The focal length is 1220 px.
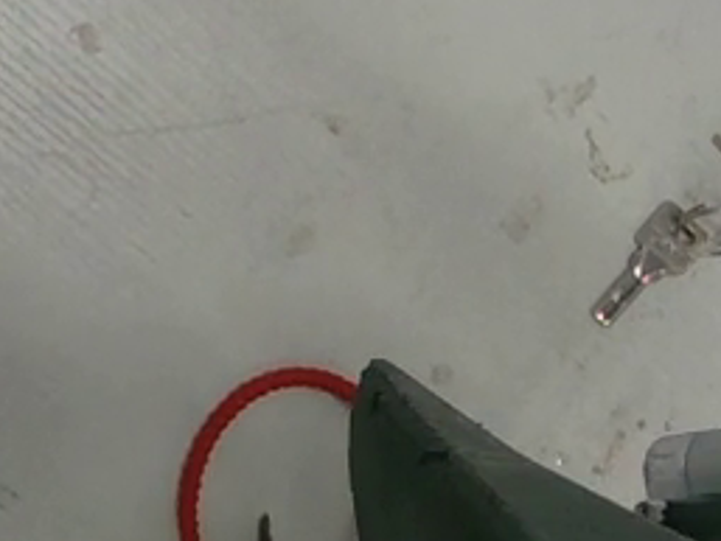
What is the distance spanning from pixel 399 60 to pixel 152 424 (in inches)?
4.69

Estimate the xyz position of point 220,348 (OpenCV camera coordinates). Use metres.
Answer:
(-0.038, 0.021, 0.326)

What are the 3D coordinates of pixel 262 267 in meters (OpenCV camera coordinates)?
(-0.027, -0.001, 0.328)

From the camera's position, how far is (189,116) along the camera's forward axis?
31.5 centimetres

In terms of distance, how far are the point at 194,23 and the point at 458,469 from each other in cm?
22.6

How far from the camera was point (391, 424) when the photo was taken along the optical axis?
0.420ft

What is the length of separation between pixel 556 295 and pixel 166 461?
12.3 centimetres

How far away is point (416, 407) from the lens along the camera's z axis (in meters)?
0.127

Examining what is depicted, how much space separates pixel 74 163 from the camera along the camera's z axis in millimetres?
304

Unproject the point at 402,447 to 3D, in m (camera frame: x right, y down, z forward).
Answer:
(0.004, 0.017, 0.122)

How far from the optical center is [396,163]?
0.341 m

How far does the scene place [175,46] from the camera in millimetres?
311

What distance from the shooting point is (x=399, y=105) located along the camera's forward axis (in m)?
0.339

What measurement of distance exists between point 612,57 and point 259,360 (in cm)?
13.4

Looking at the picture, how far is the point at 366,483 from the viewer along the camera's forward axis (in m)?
0.140

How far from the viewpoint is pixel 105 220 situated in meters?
0.309

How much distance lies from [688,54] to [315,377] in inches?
5.71
